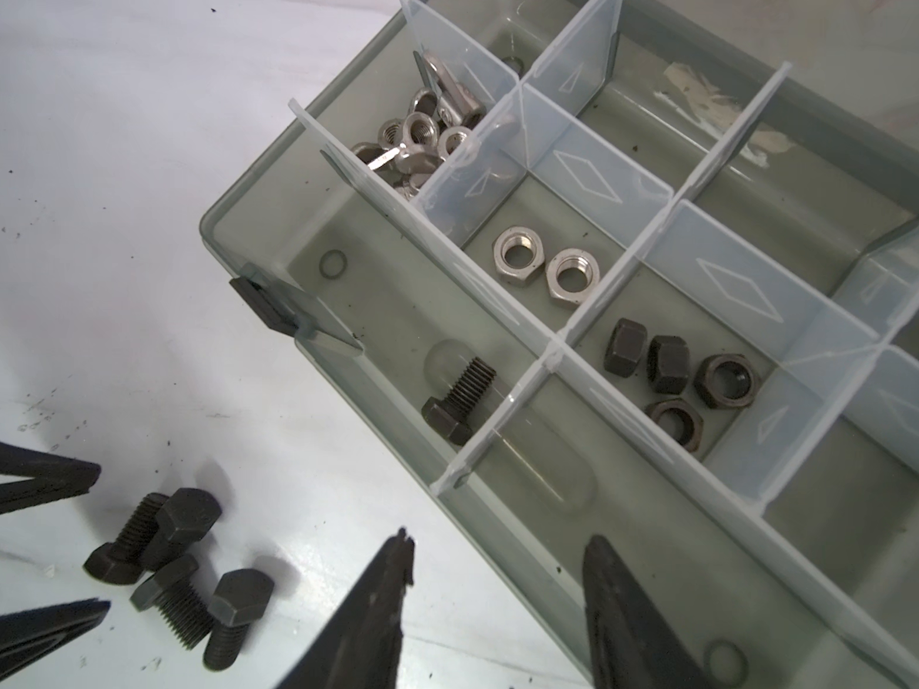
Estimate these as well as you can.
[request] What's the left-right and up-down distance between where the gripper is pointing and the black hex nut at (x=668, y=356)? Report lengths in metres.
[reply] Right: 0.072 m, up: 0.009 m.
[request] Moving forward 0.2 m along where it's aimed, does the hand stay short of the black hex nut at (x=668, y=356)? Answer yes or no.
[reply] No.
